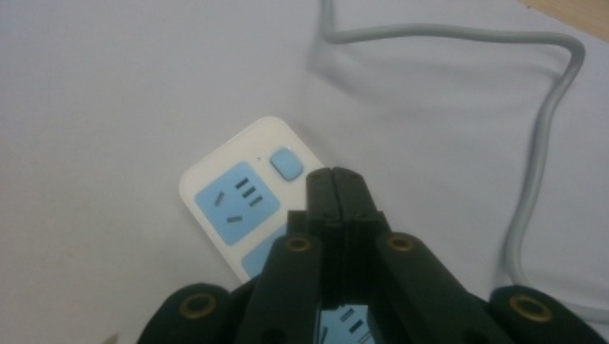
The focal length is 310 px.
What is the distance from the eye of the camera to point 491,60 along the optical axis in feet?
0.744

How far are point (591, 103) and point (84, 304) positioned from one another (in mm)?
349

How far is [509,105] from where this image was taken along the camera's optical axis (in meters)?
0.216

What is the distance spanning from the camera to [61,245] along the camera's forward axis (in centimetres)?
18.6

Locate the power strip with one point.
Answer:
[237,194]

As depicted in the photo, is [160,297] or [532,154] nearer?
[160,297]

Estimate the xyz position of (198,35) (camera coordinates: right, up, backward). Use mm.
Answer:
(-78, 102, -232)

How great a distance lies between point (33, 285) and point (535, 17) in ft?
1.267

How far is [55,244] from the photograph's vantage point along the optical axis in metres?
0.186

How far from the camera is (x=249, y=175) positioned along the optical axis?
16.9 cm

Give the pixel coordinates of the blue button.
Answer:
(285,162)

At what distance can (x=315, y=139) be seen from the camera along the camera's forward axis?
207 millimetres

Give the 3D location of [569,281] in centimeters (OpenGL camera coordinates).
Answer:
(15.5, -6.4, -18.1)

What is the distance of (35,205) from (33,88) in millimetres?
87

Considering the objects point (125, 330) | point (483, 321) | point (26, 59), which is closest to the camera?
point (483, 321)

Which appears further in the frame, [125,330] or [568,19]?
[568,19]

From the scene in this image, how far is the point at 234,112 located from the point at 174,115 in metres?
0.041

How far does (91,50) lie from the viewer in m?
0.227

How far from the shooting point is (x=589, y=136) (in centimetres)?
20.8
